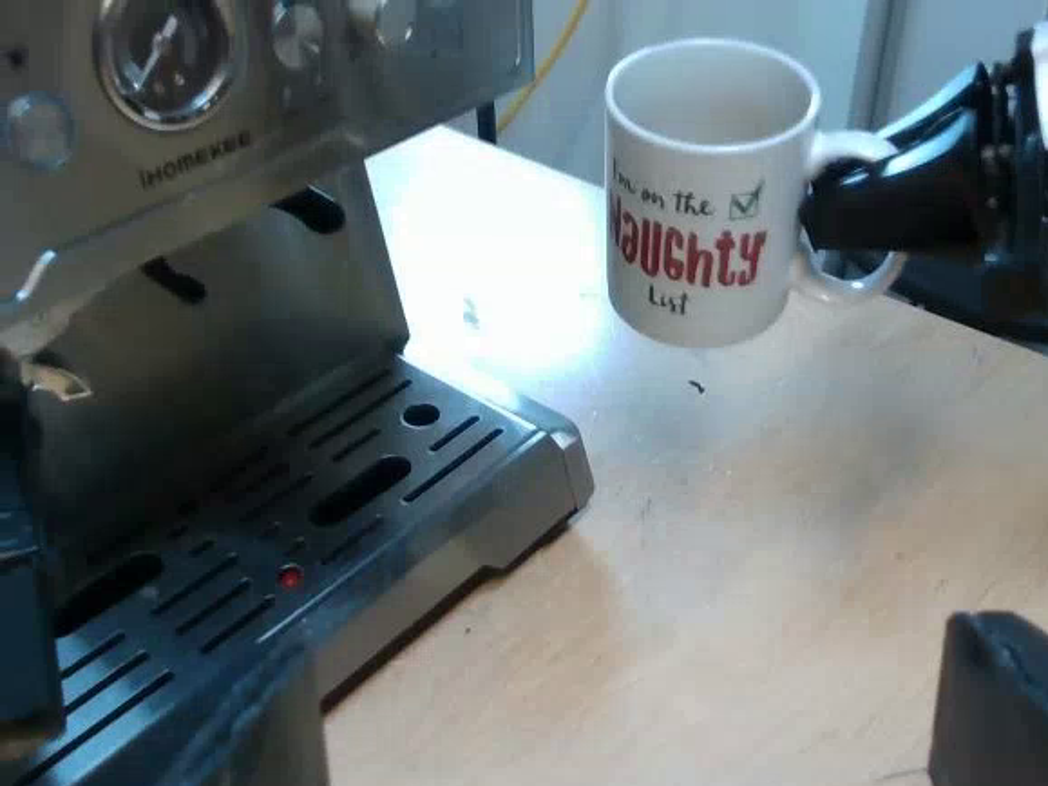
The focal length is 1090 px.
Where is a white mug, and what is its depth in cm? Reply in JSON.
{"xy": [710, 191], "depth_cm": 39.0}
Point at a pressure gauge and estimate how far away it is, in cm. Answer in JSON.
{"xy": [167, 55], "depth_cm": 30.5}
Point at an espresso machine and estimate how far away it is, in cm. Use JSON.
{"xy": [218, 326], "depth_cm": 48.3}
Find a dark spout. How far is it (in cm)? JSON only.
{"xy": [308, 209], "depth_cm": 43.2}
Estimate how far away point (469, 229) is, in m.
0.791
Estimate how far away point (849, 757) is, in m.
0.462
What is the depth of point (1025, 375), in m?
0.667
